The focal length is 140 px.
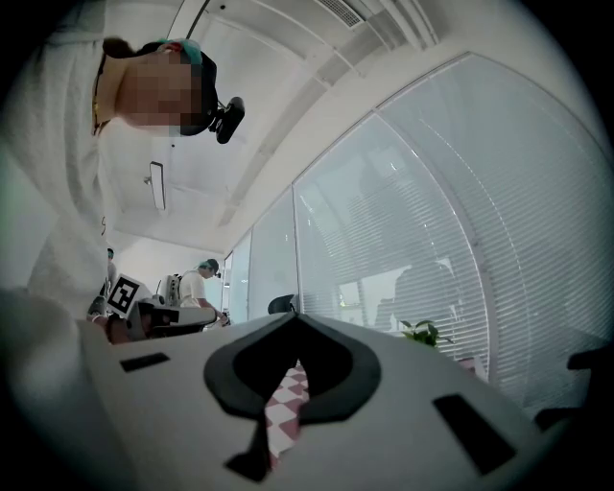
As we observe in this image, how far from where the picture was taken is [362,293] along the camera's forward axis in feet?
2.446

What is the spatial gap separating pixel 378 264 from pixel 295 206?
99.3 centimetres

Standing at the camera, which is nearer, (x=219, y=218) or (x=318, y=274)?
(x=318, y=274)

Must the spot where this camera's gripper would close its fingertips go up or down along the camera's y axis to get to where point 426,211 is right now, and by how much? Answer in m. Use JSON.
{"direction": "up", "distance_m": 0.208}

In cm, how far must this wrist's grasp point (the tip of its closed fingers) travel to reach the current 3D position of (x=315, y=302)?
97.1

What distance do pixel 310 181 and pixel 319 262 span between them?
79.7 centimetres

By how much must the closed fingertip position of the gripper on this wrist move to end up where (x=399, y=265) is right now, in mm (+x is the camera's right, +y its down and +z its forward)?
(496, 52, 516)

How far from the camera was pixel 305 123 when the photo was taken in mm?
1690

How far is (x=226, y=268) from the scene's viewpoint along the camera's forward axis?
347.6cm

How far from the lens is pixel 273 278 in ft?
4.828

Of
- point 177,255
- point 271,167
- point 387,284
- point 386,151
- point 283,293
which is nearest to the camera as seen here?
point 387,284

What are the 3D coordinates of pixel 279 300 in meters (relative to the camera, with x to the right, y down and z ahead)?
(-0.159, 0.456, 1.108)

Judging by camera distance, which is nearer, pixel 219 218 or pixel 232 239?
pixel 232 239

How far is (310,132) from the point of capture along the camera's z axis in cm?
152.7

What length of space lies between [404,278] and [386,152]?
772 mm

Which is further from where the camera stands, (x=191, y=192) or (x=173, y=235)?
(x=173, y=235)

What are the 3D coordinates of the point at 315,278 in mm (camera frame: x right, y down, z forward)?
(115, 258, 1049)

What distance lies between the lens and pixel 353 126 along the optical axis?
3.280ft

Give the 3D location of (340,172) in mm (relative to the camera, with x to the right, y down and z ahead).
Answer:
(321, -568, 1055)

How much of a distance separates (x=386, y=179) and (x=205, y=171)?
3020mm

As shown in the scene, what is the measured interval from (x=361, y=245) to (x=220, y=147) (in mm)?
2676

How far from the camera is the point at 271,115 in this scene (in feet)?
5.531

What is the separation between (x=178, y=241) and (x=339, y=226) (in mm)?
4088

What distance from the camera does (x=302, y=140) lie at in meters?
1.632

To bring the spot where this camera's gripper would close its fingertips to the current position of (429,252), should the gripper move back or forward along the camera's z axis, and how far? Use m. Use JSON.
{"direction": "forward", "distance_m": 0.415}

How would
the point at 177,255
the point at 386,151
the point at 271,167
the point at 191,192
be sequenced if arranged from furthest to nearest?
the point at 177,255, the point at 191,192, the point at 271,167, the point at 386,151

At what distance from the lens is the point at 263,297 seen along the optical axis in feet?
5.120
